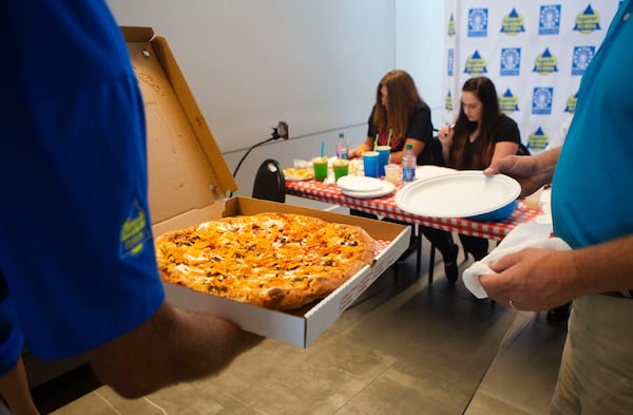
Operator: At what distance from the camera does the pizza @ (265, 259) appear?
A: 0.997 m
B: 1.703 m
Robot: A
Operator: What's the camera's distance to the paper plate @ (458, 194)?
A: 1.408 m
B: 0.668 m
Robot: A
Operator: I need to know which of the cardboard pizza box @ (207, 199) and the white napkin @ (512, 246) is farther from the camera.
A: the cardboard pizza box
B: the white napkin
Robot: A
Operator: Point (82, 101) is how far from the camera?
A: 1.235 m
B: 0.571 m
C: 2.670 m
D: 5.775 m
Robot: B
